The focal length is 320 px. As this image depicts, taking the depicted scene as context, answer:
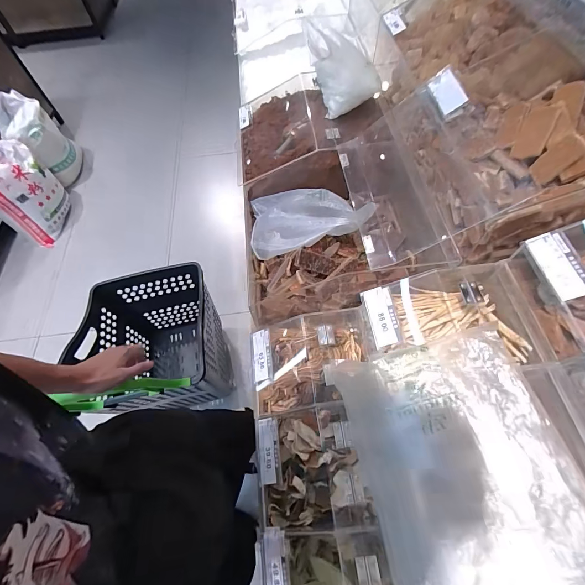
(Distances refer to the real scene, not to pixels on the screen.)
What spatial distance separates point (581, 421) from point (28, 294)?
223.1 centimetres

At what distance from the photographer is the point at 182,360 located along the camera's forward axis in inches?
52.51

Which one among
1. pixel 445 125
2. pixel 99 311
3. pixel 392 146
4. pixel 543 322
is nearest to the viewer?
pixel 543 322

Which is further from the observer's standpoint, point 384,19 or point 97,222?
point 97,222

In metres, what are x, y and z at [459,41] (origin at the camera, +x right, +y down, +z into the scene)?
(0.350, -0.531, 0.646)

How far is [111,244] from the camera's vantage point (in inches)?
77.52

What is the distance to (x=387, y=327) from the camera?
0.522 meters

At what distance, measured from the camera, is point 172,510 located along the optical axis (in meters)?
0.392

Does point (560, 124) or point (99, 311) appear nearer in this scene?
point (560, 124)

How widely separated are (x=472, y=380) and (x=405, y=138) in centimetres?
51.0

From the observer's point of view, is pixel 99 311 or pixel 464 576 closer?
pixel 464 576

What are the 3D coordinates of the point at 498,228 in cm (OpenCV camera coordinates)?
(31.0, -9.8, 48.0)

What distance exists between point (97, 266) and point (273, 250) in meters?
1.621

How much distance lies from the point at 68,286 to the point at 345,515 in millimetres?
1895

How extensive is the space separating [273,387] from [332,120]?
63.2 centimetres

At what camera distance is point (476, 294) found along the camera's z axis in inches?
19.37

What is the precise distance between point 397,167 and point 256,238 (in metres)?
0.375

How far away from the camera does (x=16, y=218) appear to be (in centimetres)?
156.7

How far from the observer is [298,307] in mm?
701

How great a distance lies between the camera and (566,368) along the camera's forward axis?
17.61 inches

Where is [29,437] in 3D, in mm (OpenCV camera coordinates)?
(-196, 107, 238)

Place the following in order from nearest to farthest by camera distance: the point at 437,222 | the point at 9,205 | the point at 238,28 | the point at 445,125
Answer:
the point at 445,125, the point at 437,222, the point at 238,28, the point at 9,205

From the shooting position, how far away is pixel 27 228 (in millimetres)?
1608
